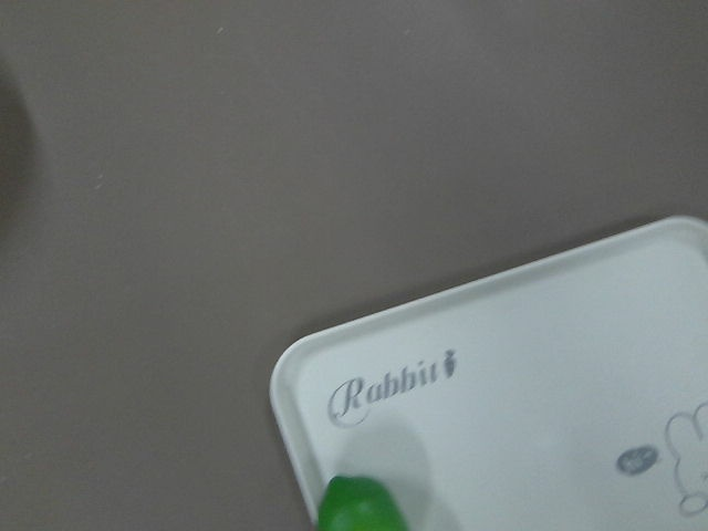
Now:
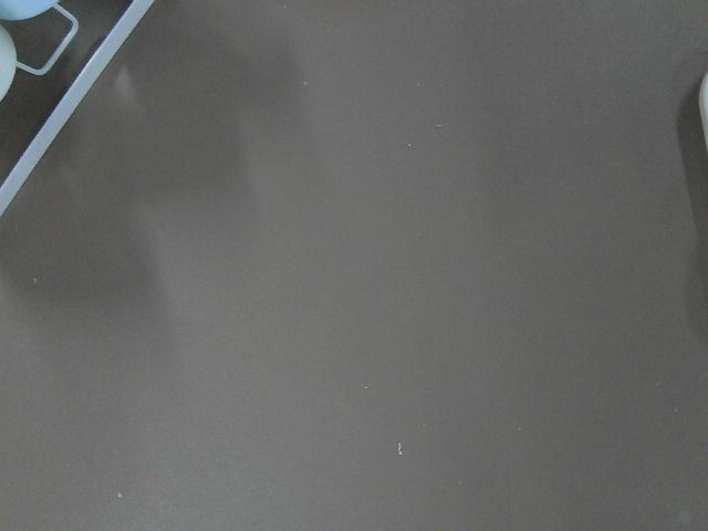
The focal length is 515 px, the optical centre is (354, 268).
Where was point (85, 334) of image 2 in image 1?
out of view
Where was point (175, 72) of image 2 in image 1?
out of view
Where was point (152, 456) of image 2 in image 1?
out of view
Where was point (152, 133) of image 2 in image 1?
out of view
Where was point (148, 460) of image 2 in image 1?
out of view
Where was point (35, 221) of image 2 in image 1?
out of view
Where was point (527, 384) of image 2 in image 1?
out of view
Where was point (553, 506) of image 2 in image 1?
out of view
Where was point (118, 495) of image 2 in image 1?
out of view
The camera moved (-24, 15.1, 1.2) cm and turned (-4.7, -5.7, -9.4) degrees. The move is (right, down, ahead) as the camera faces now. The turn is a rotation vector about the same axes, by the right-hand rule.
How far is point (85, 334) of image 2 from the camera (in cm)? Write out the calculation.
In image 1: out of view, so can't triangulate
Depth by eye ≈ 34.0 cm
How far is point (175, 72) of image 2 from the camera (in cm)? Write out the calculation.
In image 1: out of view, so can't triangulate
Depth by eye ≈ 33.8 cm
